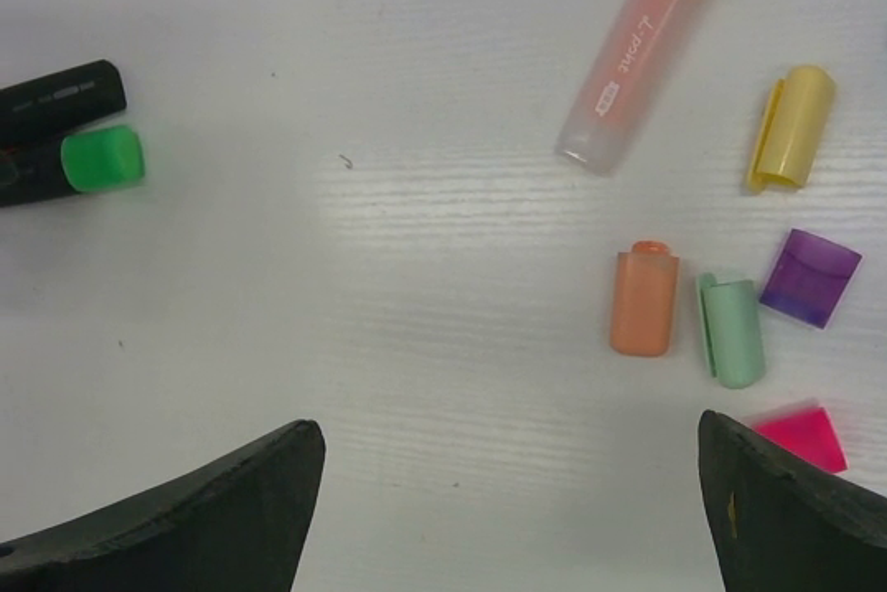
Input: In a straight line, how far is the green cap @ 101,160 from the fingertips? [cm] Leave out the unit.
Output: 26.9
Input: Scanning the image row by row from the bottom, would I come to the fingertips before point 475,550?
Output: no
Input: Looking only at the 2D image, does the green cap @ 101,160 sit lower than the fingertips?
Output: no
